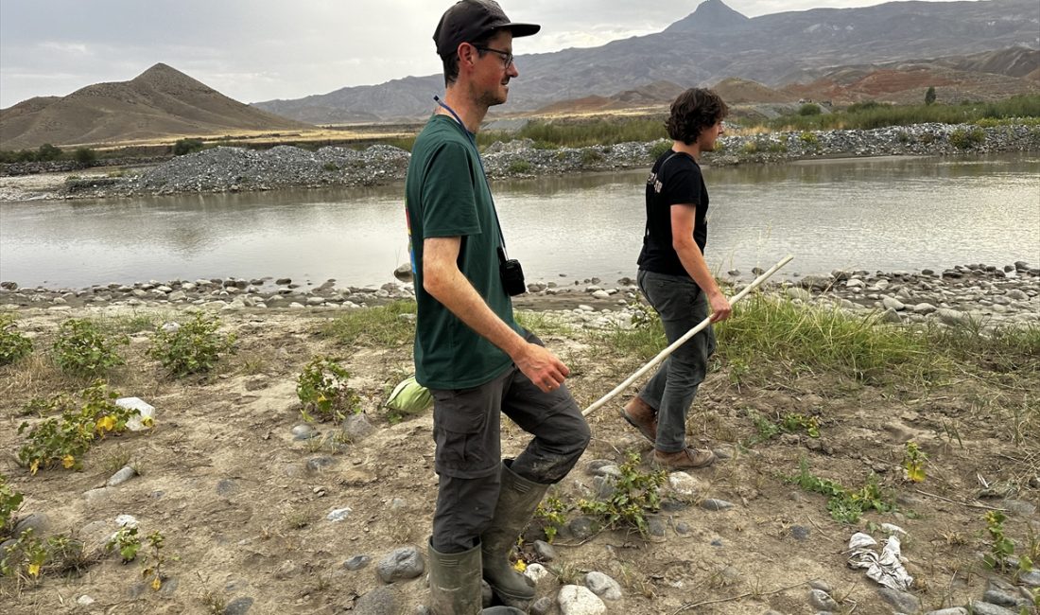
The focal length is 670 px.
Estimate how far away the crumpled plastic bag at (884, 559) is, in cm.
283.0
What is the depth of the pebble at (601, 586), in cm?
278.3
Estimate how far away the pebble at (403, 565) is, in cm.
290.4
